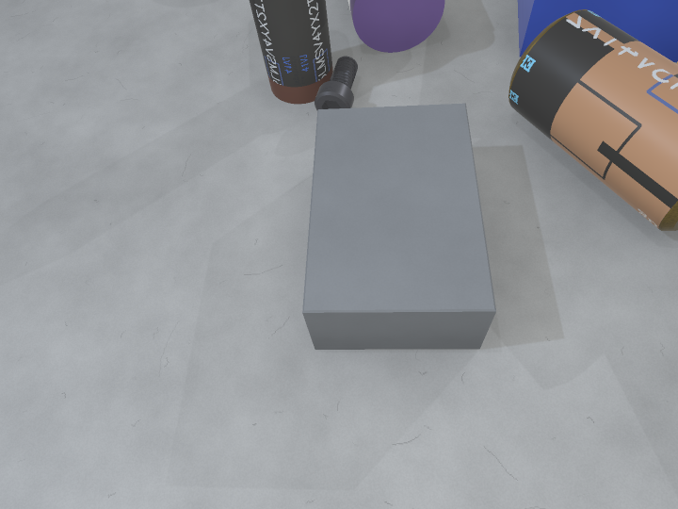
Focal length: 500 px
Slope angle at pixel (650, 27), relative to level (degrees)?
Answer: 90°
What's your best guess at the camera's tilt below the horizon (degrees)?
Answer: 58°
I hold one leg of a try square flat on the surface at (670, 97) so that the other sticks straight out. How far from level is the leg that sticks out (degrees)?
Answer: 75°
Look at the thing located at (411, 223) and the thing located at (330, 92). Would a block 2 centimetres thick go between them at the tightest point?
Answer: Yes
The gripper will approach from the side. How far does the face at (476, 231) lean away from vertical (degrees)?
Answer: 90°
